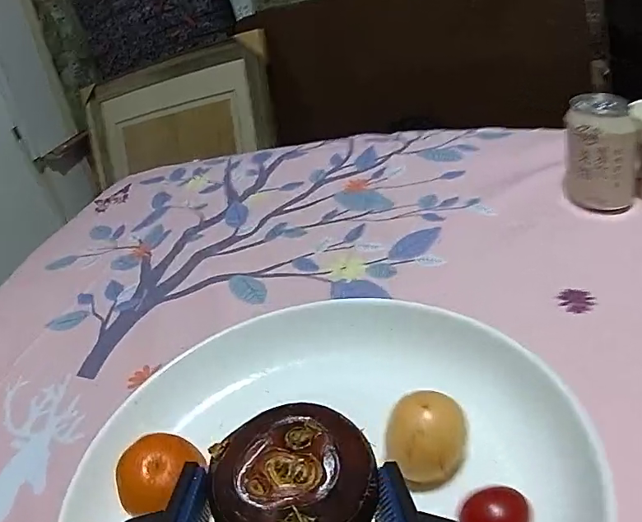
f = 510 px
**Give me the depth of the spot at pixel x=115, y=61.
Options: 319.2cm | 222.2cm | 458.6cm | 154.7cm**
154.7cm

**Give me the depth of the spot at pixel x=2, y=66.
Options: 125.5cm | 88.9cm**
125.5cm

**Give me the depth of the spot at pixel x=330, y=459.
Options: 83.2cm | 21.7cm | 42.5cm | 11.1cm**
11.1cm

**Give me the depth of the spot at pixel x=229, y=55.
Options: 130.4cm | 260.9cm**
130.4cm

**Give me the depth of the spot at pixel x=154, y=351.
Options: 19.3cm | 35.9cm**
35.9cm

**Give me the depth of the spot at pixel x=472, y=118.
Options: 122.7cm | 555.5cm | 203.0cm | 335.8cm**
122.7cm

